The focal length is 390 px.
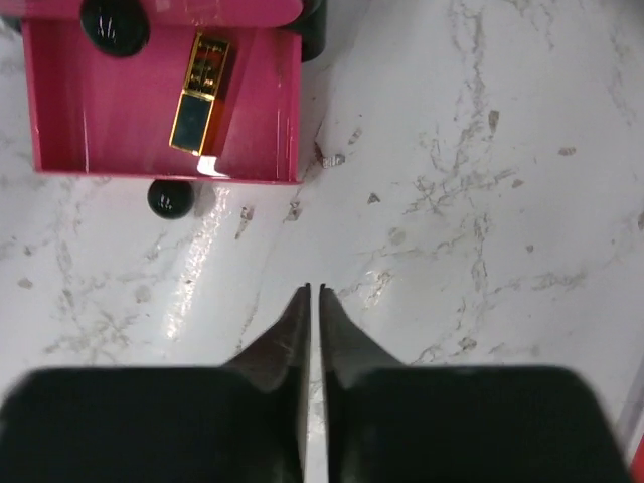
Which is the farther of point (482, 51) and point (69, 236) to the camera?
point (69, 236)

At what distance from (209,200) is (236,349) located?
0.113m

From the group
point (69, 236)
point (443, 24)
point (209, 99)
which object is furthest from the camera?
point (69, 236)

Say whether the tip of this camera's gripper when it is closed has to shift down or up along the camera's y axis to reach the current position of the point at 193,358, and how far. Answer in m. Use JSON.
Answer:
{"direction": "down", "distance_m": 0.068}

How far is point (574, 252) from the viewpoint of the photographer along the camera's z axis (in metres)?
0.281

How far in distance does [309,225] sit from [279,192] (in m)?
0.032

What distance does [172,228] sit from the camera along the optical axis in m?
0.291

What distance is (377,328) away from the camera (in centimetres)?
29.1

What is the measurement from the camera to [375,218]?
284 millimetres

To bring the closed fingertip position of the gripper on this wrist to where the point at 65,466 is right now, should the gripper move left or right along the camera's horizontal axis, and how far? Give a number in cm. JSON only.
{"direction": "left", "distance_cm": 1.7}

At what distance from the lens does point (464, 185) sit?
280mm

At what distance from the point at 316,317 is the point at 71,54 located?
0.249 meters

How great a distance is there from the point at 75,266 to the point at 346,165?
0.715 feet

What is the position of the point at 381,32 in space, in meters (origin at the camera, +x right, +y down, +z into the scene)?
(0.043, -0.147, 0.273)

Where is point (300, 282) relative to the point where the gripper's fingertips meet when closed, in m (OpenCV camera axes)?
(-0.013, 0.009, 0.142)

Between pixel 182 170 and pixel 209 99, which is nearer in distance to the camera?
pixel 209 99

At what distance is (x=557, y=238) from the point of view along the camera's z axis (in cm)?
28.1

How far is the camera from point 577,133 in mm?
274

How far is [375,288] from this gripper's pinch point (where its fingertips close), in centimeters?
14.7

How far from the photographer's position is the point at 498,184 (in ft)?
0.915

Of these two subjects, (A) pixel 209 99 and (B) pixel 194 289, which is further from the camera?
(B) pixel 194 289

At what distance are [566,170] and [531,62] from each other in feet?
0.259

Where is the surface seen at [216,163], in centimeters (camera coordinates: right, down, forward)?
(-7.4, -5.7, 28.3)

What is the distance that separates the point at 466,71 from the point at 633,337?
0.228 metres

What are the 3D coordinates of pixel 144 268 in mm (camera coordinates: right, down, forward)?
(-132, 19, 295)

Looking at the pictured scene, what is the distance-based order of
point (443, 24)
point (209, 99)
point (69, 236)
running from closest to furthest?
point (209, 99) → point (443, 24) → point (69, 236)

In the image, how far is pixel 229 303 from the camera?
294 millimetres
